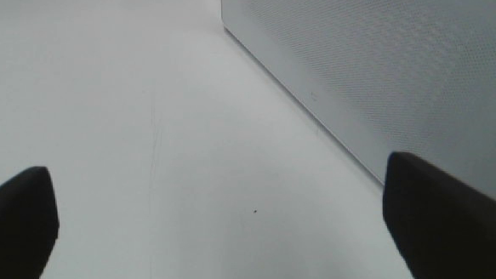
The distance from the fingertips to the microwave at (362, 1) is 23cm.
